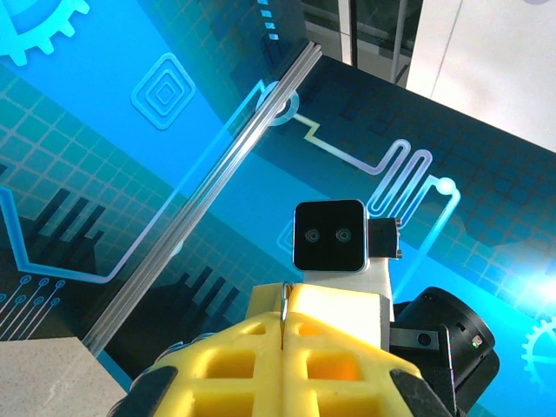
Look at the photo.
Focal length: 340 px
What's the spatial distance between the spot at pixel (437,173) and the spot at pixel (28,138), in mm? around 765 millimeters
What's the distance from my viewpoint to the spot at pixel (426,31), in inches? around 71.5 inches
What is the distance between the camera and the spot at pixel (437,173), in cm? around 75.4 centimeters
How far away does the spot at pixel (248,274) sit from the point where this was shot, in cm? around 78.8 centimeters
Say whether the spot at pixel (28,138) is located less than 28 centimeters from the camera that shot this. no
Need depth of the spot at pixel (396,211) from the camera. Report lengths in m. around 0.752 meters
